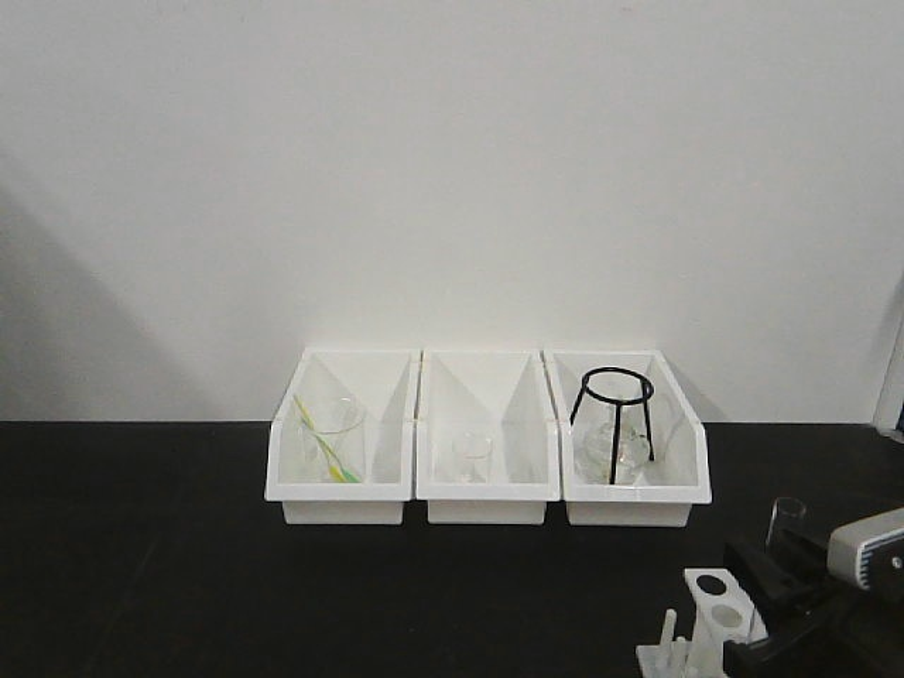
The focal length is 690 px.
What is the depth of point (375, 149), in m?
0.814
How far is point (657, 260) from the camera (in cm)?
86.9
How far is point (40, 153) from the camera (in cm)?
81.5
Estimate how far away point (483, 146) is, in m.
0.813
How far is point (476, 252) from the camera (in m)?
0.870
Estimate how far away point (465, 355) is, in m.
0.918
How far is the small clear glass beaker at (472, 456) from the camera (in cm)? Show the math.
Real size ≈ 5.4 cm
Endpoints: (451, 456), (492, 456)
Size in the image = 492 − 451 = 41 px
Distance = focal length × real size ÷ size in the image = 690 × 5.4 ÷ 41 = 90.9 cm
